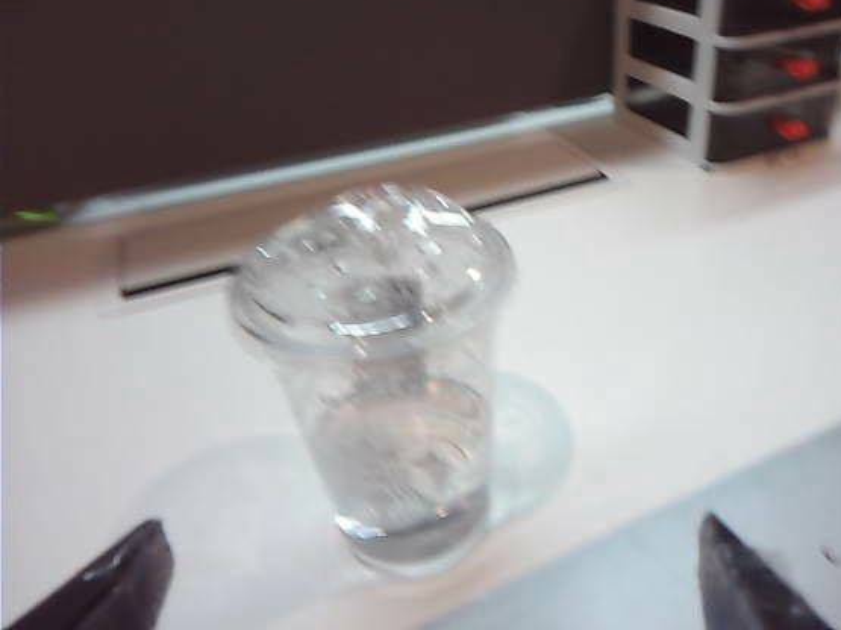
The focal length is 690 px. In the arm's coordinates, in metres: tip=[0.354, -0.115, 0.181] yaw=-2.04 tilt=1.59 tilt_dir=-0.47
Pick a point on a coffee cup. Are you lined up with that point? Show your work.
Coffee cup: pixel (381, 388)
Going straight down, the gripper lands: below the image
Error right in the image ≈ -0.031 m
Error up in the image ≈ 0.102 m
Image right, in the arm's axes = (cos(yaw), sin(yaw)) = (cos(-2.04), sin(-2.04)) = (-0.452, -0.892)
Image up, in the arm's axes = (-sin(yaw), cos(yaw)) = (0.892, -0.452)
Move = error right · image right + error up · image up = -0.031 · (-0.452, -0.892) + 0.102 · (0.892, -0.452) = (0.105, -0.018) m
New position = tip + move = (0.354, -0.115) + (0.105, -0.018) = (0.459, -0.133) m
Distance to move = √(0.105² + (-0.018)²) = 0.107 m
Lined up (within 0.02 m)? 0.107 ≥ 0.02, so no
